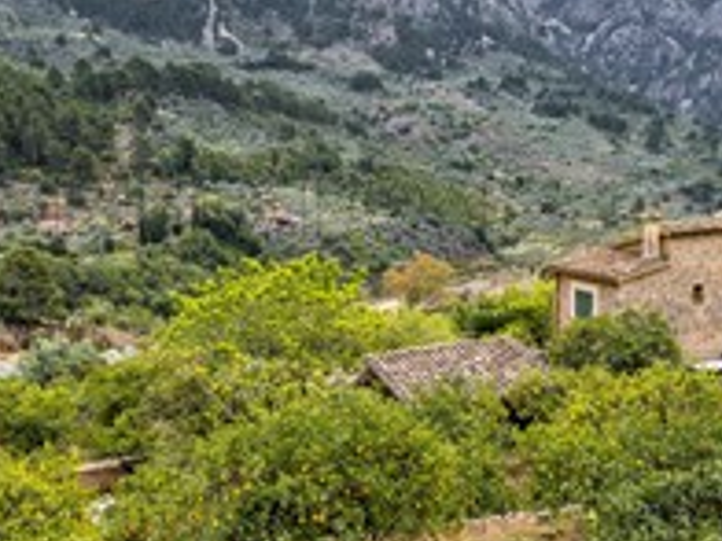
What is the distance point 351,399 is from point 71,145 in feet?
221

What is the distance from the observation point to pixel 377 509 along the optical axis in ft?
31.2

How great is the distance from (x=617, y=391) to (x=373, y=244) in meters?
55.9

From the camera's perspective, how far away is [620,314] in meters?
22.7

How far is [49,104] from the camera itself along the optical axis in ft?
249

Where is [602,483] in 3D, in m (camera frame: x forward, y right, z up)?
(10.14, 2.52, -2.18)

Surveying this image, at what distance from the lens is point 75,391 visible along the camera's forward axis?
22.4 m

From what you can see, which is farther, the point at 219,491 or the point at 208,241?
the point at 208,241

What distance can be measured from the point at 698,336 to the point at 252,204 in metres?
48.9

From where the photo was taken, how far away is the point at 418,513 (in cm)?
965

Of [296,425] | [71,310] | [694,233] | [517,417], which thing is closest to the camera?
[296,425]

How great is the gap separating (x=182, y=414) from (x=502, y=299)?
1570 cm

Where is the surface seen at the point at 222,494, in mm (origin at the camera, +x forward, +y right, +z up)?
(9722, -1306, -2131)

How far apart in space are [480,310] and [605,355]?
10642 mm

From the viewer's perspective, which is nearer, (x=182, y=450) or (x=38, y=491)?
(x=38, y=491)

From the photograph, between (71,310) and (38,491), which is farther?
(71,310)

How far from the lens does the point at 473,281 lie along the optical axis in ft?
193

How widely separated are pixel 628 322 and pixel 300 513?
577 inches

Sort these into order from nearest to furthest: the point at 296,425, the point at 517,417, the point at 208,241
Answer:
the point at 296,425 < the point at 517,417 < the point at 208,241

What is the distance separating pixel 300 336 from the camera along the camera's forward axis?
23.2 metres

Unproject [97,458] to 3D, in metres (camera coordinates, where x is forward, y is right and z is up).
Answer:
(20.77, -5.36, -3.77)

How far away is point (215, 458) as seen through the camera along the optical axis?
971 centimetres

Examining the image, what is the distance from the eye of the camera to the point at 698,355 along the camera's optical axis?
85.5 ft
